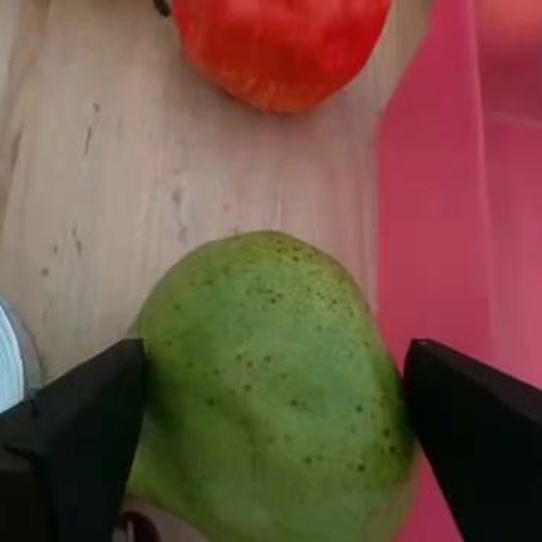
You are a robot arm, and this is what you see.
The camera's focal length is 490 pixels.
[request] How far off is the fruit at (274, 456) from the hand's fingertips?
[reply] 1.1 in
